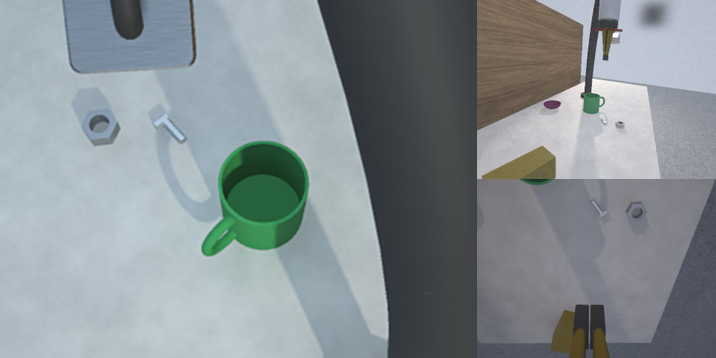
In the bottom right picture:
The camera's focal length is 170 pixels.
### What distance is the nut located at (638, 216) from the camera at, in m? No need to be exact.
about 0.33 m

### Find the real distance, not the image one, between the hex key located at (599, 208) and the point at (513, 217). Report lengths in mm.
about 166 mm

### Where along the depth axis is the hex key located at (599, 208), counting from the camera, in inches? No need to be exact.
about 13 in

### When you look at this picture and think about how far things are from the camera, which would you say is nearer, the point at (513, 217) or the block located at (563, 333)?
the point at (513, 217)

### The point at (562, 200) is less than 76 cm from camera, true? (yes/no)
yes

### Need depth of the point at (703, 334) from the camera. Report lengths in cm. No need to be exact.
about 172 cm

